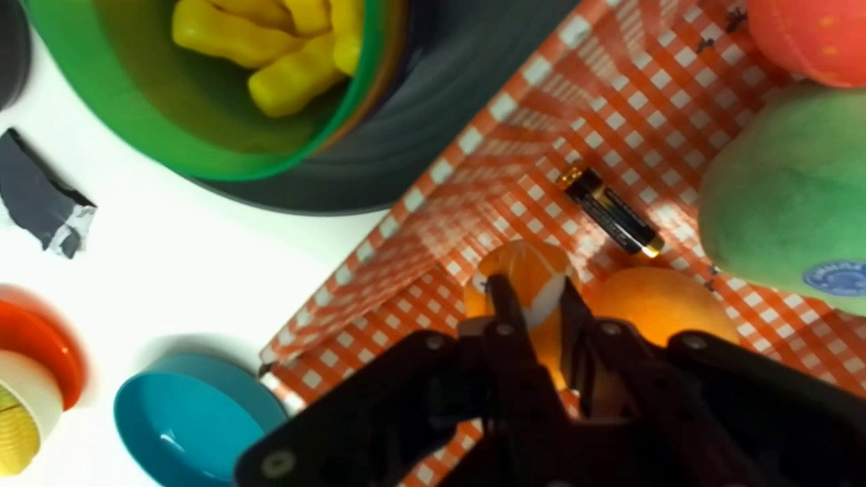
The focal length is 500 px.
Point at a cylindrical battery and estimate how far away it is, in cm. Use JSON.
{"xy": [612, 213], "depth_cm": 19.7}
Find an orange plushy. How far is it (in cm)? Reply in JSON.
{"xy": [662, 305], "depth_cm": 17.6}
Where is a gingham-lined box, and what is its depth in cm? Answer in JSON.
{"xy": [414, 199], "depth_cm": 11.8}
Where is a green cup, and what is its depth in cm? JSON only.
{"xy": [102, 91], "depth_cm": 11.8}
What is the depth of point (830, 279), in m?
0.143
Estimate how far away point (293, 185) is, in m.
0.222
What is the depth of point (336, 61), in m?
0.142
